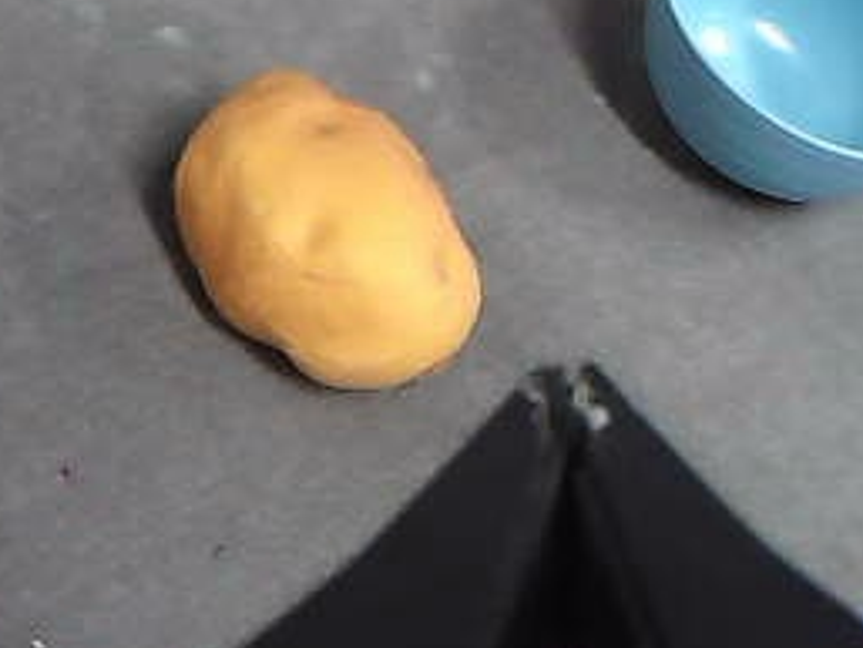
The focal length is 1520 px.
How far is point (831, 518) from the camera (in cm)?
45.4
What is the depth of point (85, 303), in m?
0.40
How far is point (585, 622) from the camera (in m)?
0.11
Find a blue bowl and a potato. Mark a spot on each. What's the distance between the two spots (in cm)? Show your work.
Blue bowl: at (814, 72), depth ≈ 56.9 cm
Potato: at (320, 233), depth ≈ 38.7 cm
Gap in the image plane ≈ 16.2 cm
Depth gap = 56.9 − 38.7 = 18.2 cm
Straight-line distance = √(gap in the image plane² + depth gap²) = √(16.2² + 18.2²) = 24.4 cm
